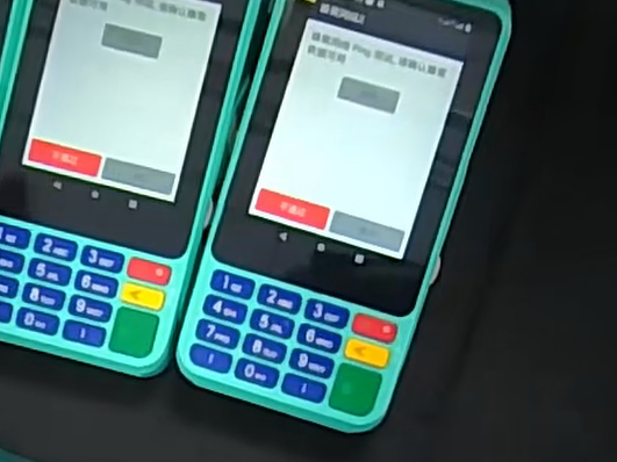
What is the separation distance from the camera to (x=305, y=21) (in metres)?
0.274

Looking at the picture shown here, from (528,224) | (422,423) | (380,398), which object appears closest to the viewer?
(380,398)

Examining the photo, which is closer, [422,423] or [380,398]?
[380,398]

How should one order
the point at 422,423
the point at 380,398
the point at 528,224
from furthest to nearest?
the point at 528,224 > the point at 422,423 > the point at 380,398

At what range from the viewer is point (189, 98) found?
10.73 inches

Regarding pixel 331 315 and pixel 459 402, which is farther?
pixel 459 402

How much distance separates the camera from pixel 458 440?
0.288 meters

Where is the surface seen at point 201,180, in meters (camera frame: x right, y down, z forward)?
(-0.035, -0.016, 0.270)

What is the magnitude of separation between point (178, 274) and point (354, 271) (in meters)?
0.058

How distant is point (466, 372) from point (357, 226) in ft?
0.239

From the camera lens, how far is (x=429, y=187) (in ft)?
0.886

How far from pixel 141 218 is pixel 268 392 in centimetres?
7.1

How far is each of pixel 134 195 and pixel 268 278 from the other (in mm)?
52

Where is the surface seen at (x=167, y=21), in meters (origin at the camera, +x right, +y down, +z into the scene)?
(-0.046, -0.068, 0.274)

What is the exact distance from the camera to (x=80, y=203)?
0.885 feet

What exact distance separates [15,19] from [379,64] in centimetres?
12.0

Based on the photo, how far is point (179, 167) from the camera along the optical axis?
270mm

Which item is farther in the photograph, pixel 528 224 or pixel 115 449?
pixel 528 224

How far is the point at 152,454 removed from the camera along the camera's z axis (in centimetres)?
28.0

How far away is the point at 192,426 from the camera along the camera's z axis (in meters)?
0.282

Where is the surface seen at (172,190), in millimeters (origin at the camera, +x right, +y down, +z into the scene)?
(-45, -13, 270)

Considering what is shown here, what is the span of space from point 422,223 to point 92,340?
0.114 m

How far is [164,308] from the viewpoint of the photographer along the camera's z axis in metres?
0.265
